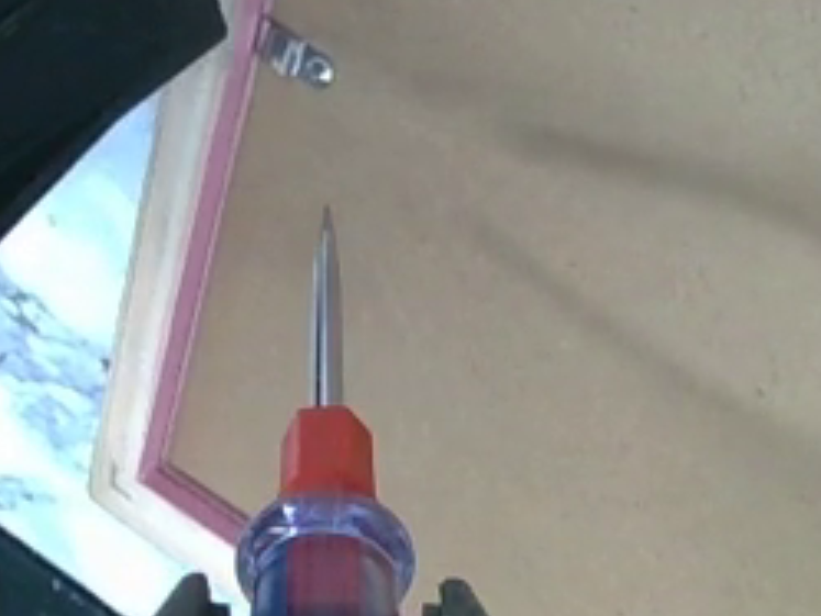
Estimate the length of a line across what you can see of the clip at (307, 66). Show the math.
Actual span ≈ 1.7 cm
Endpoints: (263, 37), (332, 83)
Span in the image = √((332 - 263)² + (83 - 37)²) = 83 px
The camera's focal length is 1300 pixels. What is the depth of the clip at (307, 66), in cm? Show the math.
Depth = focal length × actual span / span in the image = 1300 × 1.7 / 83 = 26.6 cm
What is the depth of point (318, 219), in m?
0.271
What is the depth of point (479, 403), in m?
0.265
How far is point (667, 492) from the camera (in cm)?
24.8
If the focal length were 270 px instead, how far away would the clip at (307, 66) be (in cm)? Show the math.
Depth = focal length × actual span / span in the image = 270 × 1.7 / 83 = 5.5 cm
